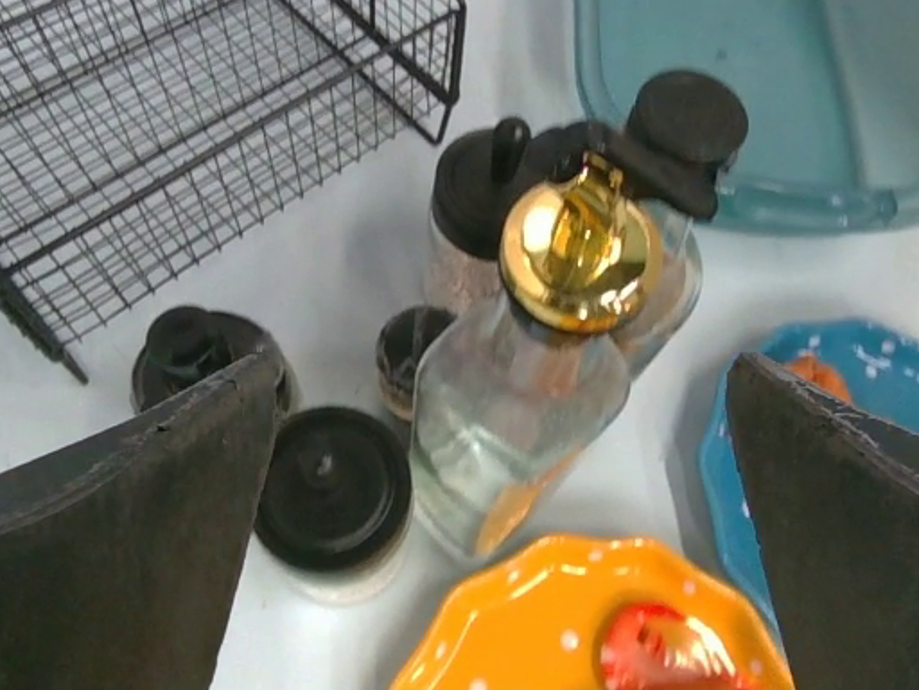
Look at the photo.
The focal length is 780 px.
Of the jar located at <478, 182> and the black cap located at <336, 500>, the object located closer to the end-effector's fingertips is the black cap.
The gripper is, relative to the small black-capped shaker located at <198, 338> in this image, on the right.
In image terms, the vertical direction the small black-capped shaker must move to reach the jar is up.
